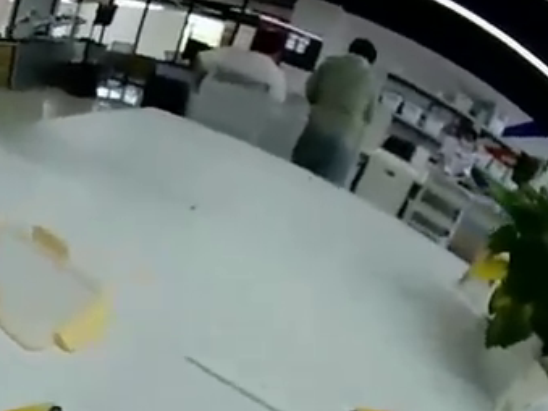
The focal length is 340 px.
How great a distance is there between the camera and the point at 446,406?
359mm

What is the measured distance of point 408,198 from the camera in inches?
109.54

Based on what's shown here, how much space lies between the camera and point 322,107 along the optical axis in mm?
2398

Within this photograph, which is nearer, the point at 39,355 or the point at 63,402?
the point at 63,402

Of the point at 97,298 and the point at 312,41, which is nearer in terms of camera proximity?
the point at 97,298

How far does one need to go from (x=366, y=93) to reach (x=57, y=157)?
220.7cm

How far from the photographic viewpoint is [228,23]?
533.7 cm

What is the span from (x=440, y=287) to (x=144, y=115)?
3.224 feet

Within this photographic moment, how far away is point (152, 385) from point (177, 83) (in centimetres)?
499.0

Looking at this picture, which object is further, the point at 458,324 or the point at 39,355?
the point at 458,324

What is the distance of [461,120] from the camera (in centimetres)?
488.7

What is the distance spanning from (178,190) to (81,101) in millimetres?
4516

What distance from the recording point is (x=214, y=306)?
358mm

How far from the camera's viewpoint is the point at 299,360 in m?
0.338

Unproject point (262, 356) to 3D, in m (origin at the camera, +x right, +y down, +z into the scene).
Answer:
(-0.007, 0.150, 0.320)

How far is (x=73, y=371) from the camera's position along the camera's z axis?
0.212 metres

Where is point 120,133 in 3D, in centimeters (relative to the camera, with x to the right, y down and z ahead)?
(-37.1, -19.1, 78.5)

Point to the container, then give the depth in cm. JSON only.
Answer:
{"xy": [23, 285], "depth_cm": 26.0}
